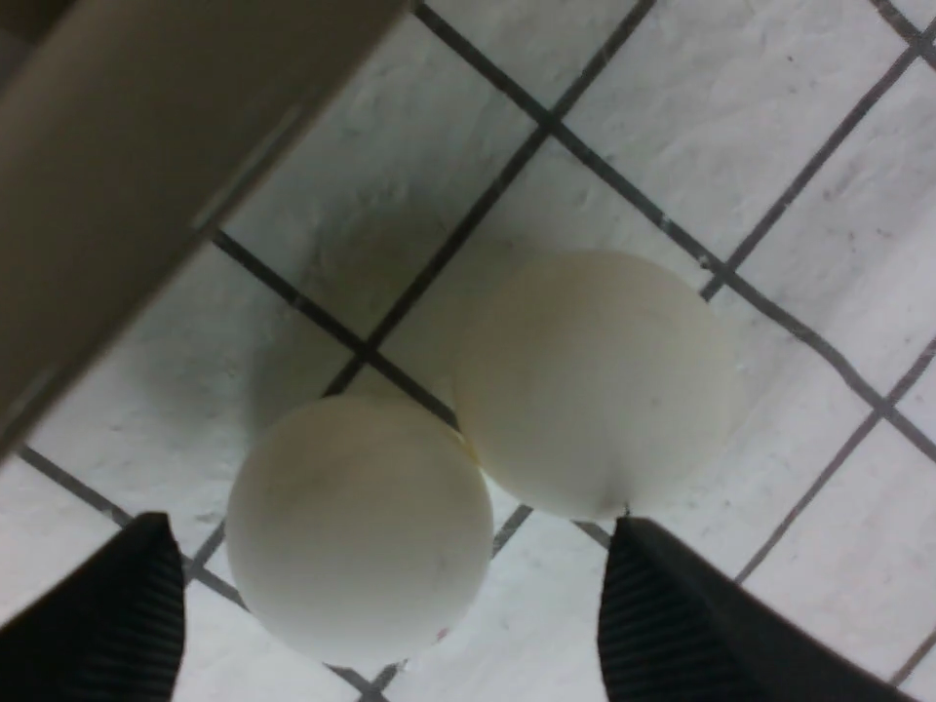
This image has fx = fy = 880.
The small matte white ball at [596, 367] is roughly 41 mm across.
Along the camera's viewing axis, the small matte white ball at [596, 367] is 123 mm out.
